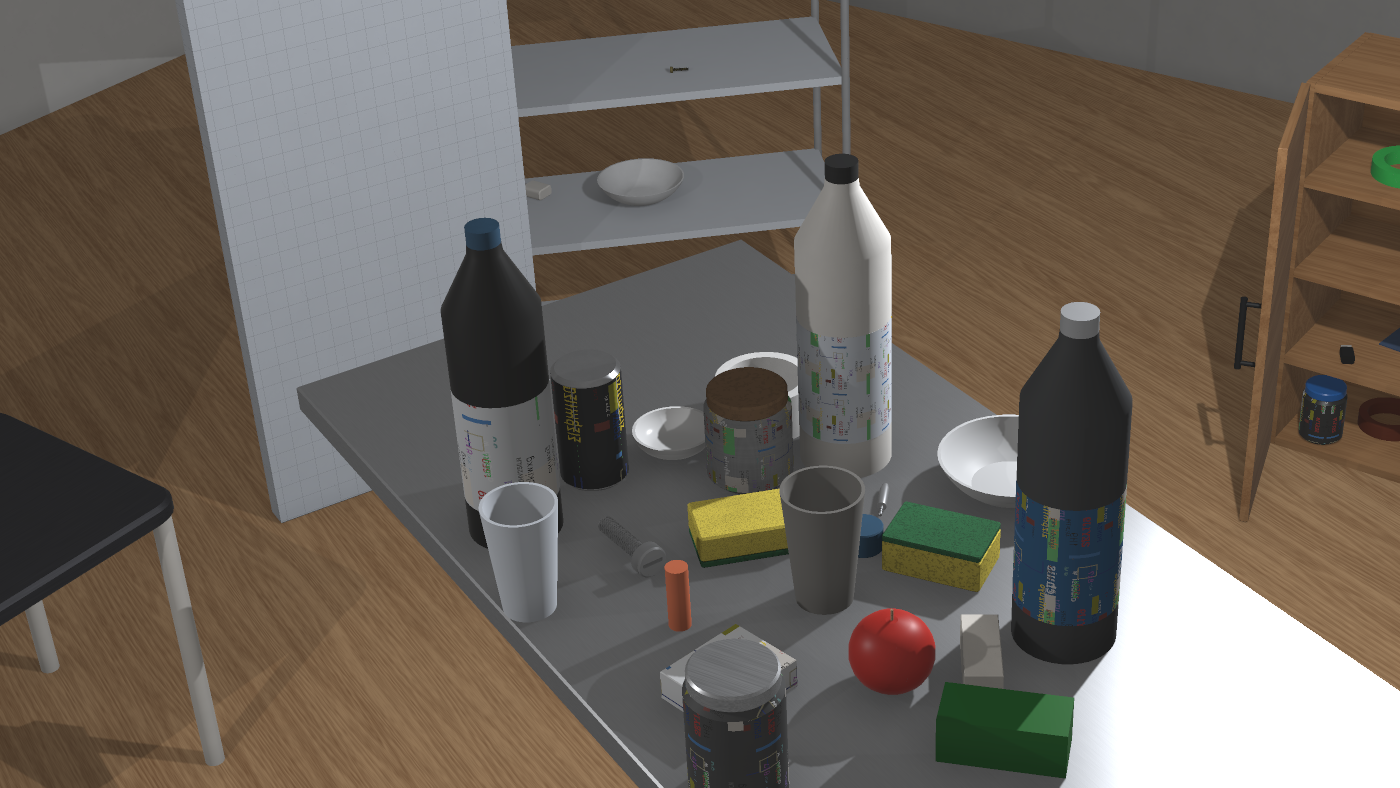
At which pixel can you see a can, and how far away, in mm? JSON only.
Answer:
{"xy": [590, 419], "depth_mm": 1943}

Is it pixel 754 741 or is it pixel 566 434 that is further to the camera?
pixel 566 434

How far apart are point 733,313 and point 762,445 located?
357mm

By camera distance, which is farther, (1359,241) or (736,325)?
(1359,241)

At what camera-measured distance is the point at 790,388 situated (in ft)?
6.886

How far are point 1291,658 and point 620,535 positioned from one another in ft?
1.932

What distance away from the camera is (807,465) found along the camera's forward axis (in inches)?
78.90

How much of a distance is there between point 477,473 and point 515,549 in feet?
0.419

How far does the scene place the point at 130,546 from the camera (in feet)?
11.568

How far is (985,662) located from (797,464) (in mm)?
375

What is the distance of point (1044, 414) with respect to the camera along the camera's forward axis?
1627 mm

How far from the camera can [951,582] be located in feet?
6.011

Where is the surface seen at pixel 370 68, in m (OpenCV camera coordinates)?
(-0.515, -0.508, 3.277)

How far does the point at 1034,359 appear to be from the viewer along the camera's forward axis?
3898 millimetres

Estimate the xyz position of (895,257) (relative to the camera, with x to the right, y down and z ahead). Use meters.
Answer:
(0.397, -0.277, 4.265)

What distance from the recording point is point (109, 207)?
4.644m

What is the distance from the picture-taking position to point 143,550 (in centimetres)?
351.4

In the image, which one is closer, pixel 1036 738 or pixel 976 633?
pixel 1036 738
